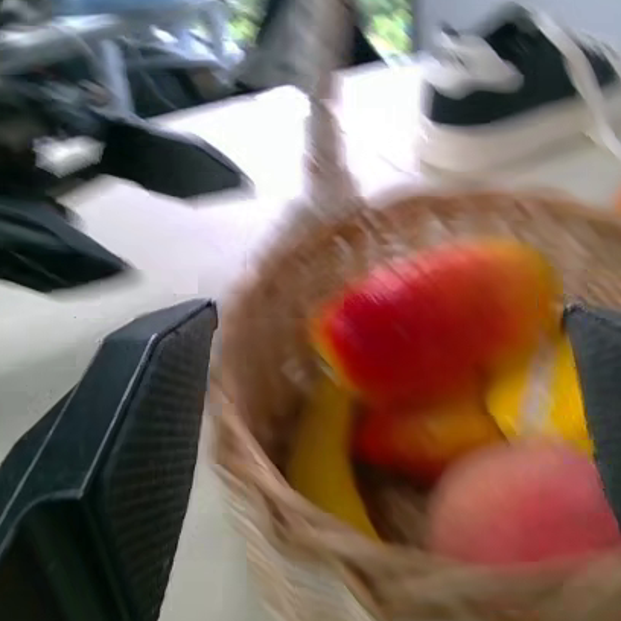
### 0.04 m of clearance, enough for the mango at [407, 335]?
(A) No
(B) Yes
A

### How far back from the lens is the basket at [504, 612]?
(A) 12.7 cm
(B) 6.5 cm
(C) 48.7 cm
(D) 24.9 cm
A

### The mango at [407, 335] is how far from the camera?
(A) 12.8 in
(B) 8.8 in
B

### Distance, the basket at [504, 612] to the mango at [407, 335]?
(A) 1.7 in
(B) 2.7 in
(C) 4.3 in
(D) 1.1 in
C

